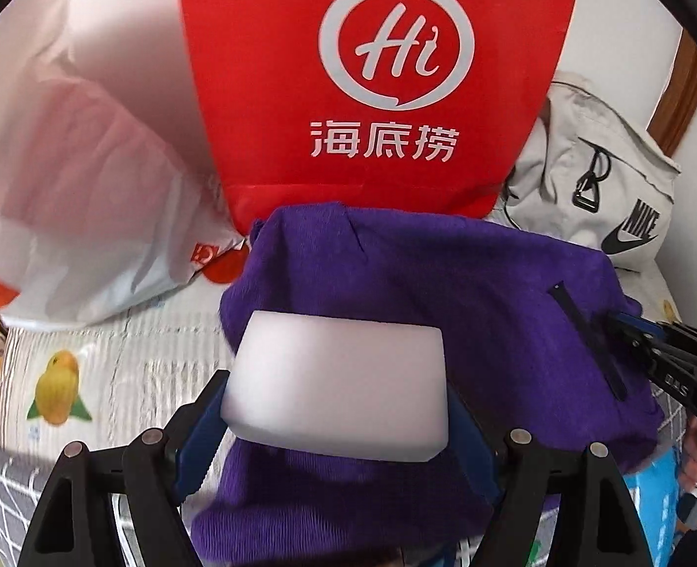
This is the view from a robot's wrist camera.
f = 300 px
Check if the soft block near <338, 386> is closer to camera than the purple towel near <439, 307>. -> Yes
depth from camera for the fruit-printed cloth near <109, 371>
Give it in millimetres. -> 162 mm
Tell me how far into the scene the surface at <399, 146> sits, measured from the camera. Give it in millimetres. -> 181 mm
What's the camera's distance to the red paper bag near <375, 90> in millimetres? -> 145 mm
How far is the surface at <254, 482> from me, looking through this camera in millimetres? -> 115 mm
So which is further, the surface at <430, 391> or the surface at <165, 176>? -> The surface at <165, 176>
